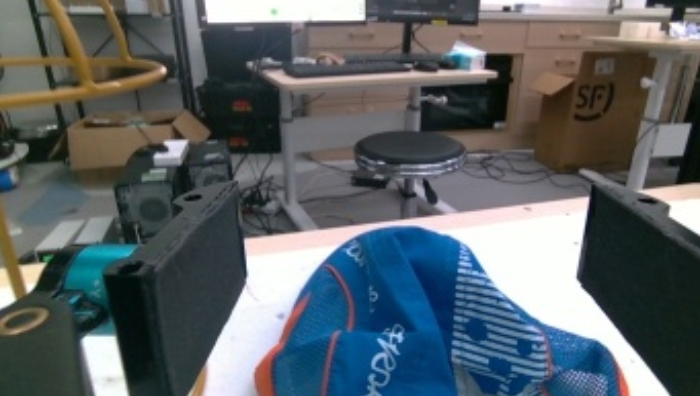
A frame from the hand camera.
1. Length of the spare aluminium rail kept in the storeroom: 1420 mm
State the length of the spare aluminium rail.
The spare aluminium rail is 1420 mm long.
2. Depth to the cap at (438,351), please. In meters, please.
0.19
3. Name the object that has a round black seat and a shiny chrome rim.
A stool
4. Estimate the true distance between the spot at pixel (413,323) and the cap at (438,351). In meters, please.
0.02
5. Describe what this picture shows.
A blue piece of fabric with orange trim lies on a white tabletop between two black gripper jaws, with a cluttered workspace of desks, monitors, a stool and cardboard boxes behind it.
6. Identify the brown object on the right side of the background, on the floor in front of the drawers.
It is a cardboard box.
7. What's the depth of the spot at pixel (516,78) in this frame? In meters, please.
2.64
